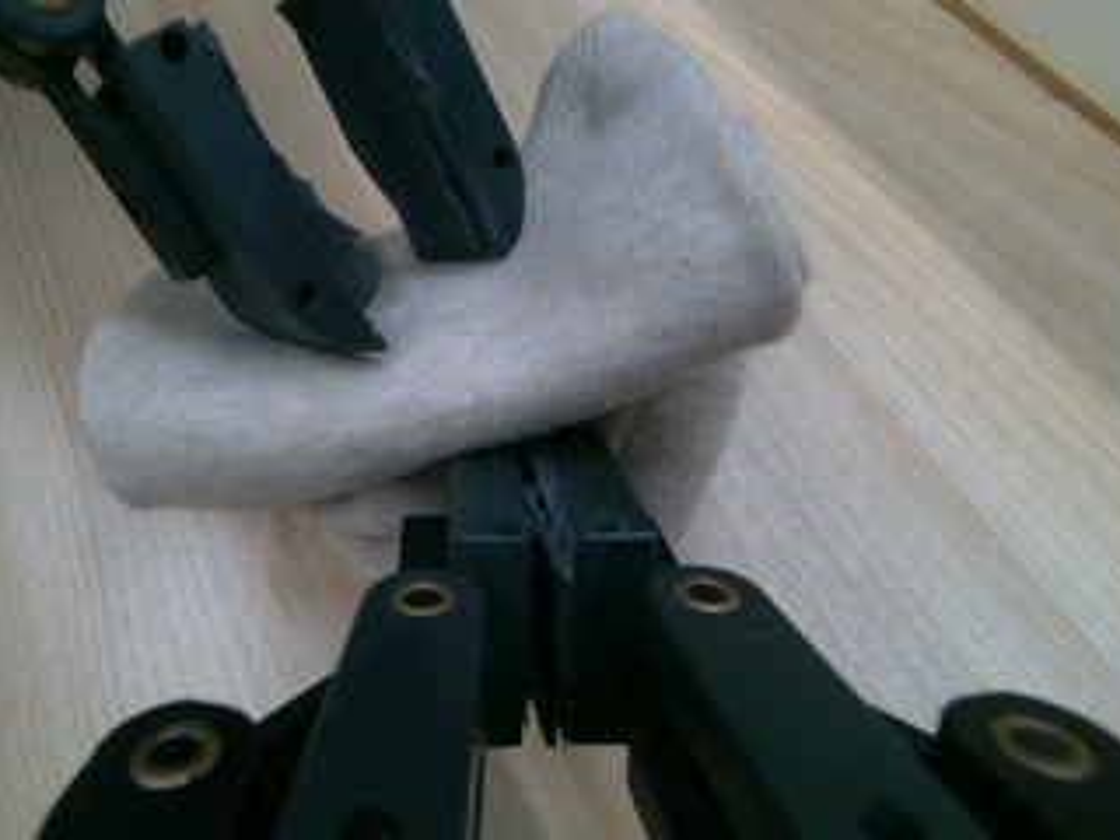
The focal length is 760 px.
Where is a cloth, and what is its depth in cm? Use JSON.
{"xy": [596, 327], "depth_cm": 8.0}
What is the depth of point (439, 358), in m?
0.086
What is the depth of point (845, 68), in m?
0.158
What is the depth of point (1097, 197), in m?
0.137
